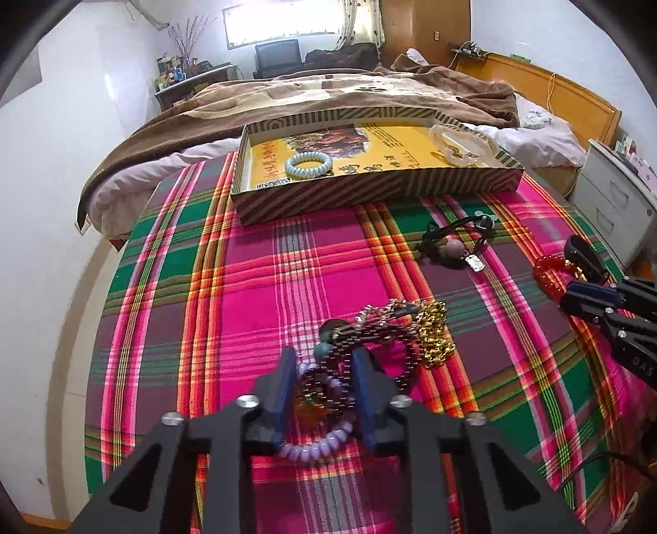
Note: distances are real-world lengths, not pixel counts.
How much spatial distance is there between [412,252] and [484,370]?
10.0cm

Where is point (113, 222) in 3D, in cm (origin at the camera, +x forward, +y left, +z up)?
(48.6, 57.2, 17.5)

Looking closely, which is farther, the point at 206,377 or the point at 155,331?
the point at 155,331

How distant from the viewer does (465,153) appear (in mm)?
251

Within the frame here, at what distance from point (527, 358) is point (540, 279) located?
81mm

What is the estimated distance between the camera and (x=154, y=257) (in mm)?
205

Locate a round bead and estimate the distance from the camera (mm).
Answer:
(456, 247), 169 mm

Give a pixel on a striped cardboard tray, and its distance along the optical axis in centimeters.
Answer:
[370,193], 21.1 centimeters

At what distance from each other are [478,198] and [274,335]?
243 mm

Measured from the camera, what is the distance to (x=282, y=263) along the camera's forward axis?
185 millimetres

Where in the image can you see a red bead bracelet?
[548, 273]

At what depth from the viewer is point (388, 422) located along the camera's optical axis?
7.1 centimetres

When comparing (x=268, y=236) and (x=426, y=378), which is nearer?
(x=426, y=378)

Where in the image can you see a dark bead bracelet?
(370,341)

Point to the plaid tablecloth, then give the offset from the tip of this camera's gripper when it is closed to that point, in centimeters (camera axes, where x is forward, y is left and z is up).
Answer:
(288, 288), offset (4.0, 2.5, 3.4)

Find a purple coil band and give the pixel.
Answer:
[316,446]

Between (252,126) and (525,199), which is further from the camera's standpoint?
(252,126)

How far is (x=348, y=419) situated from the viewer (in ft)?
0.37

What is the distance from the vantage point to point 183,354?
0.14 m

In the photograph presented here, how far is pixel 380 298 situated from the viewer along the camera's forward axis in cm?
16.1

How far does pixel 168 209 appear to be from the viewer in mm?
256

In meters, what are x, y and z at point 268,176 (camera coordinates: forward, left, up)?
(0.262, 0.064, 0.126)

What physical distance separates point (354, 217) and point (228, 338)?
140 mm
